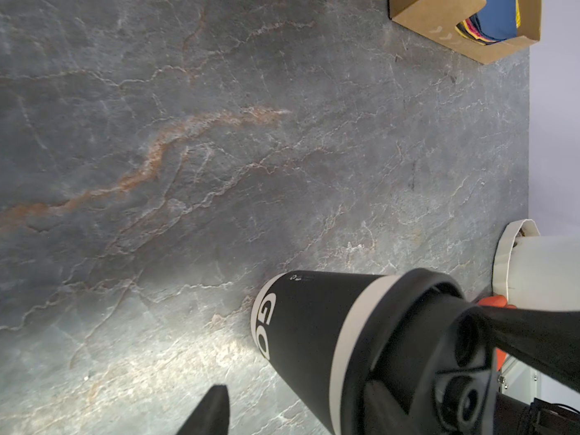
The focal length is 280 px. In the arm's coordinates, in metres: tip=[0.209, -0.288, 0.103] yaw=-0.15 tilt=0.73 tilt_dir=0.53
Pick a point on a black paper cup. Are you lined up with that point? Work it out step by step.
Black paper cup: pixel (307, 342)
Spot straight below the gripper: (198, 326)
Offset right in the image: about 0.025 m
Offset up in the image: about 0.008 m, after correcting for the viewing angle (in raw pixels, the point is below the landing spot)
Image right, in the arm's axes = (cos(yaw), sin(yaw)) = (cos(-0.15), sin(-0.15)) = (0.989, -0.149)
Image up, in the arm's axes = (-sin(yaw), cos(yaw)) = (0.149, 0.989)
Move = offset right * image right + offset up * image up = 0.025 * (0.989, -0.149) + 0.008 * (0.149, 0.989) = (0.026, 0.004) m
Target = tip + move = (0.209, -0.288) + (0.026, 0.004) = (0.235, -0.284) m
Length of the move = sqrt(0.026^2 + 0.004^2) = 0.026 m
Lined up (within 0.02 m)? 0.026 >= 0.02, so no
